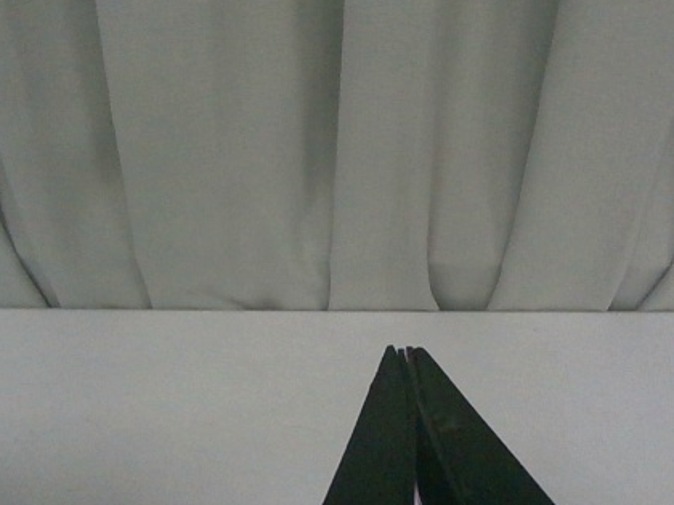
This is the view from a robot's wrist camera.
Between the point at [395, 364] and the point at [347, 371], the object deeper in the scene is the point at [347, 371].
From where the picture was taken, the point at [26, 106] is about 38.6 centimetres away.
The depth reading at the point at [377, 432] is 7.9 centimetres.
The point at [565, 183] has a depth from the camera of 40.6 centimetres.
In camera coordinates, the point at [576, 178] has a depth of 40.2 centimetres.
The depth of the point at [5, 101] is 38.0 centimetres.
